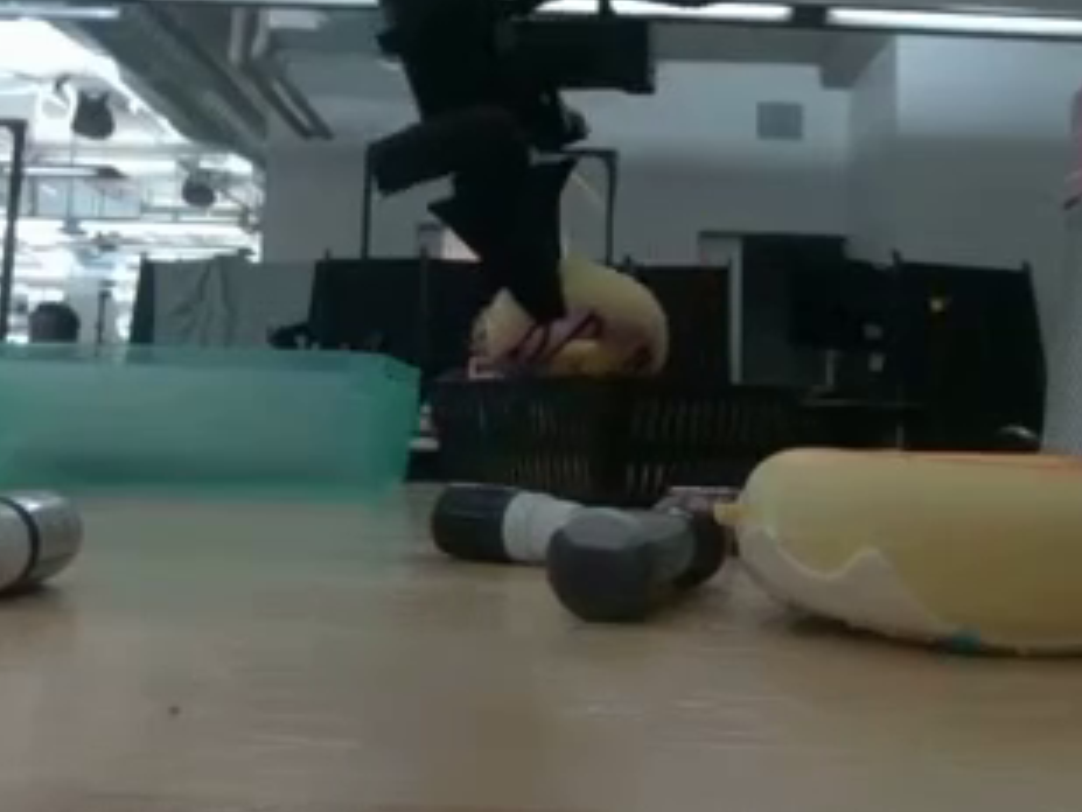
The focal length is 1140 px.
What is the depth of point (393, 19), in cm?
49.9
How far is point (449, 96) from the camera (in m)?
0.493
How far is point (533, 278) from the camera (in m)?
0.518
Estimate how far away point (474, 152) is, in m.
0.429
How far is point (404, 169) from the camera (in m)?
0.435
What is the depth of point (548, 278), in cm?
51.7
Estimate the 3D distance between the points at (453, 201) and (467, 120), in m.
0.069
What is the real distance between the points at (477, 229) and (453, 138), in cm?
8.4
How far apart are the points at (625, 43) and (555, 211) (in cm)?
9.0
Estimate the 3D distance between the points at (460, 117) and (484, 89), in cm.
6.8
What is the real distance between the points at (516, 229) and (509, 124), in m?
0.089
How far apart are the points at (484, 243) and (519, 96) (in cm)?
6.8
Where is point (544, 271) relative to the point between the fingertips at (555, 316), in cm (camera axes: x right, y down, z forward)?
-0.4, -2.1, -1.6
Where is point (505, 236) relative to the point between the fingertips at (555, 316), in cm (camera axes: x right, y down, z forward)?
-2.1, -3.6, -1.9
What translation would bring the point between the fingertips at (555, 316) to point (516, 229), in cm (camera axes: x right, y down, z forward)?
-1.7, -3.9, -2.0
